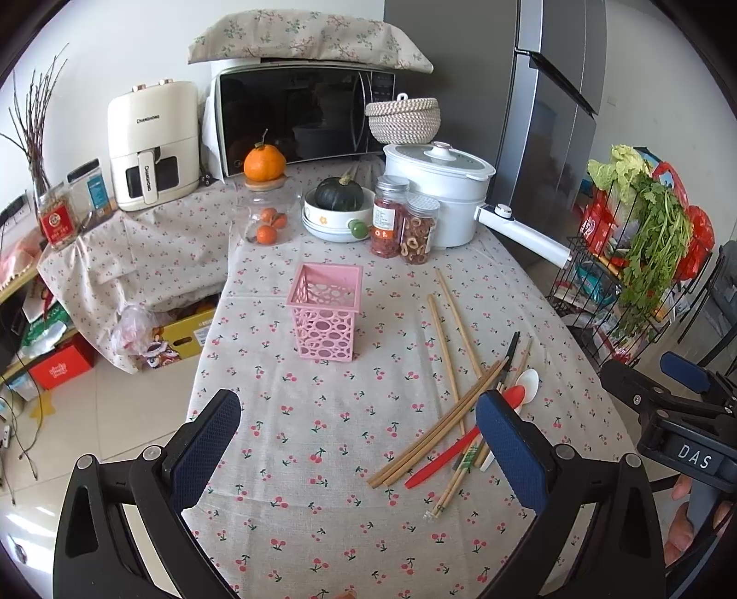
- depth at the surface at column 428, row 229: 18.7 in.
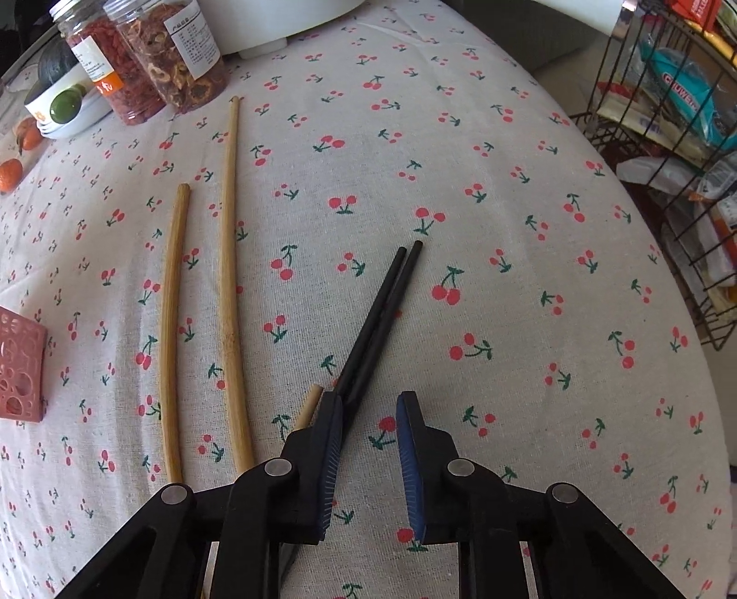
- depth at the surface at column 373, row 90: 7.6 in.
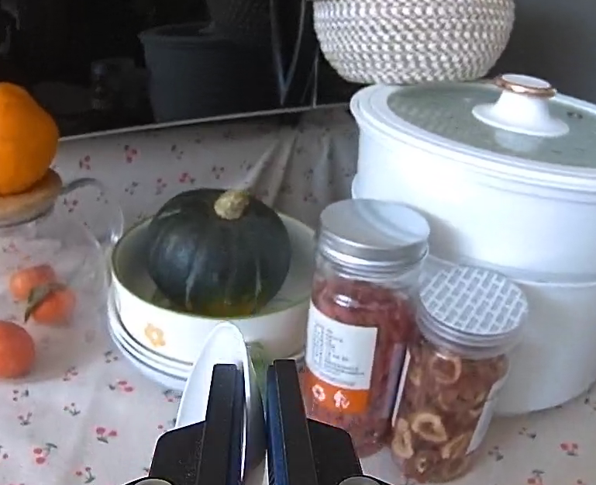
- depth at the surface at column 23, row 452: 12.1 in.
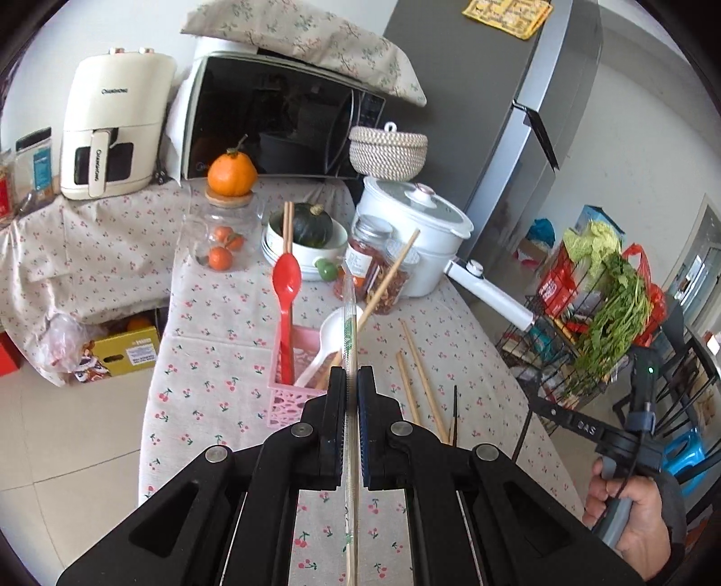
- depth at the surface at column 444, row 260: 19.7 in.
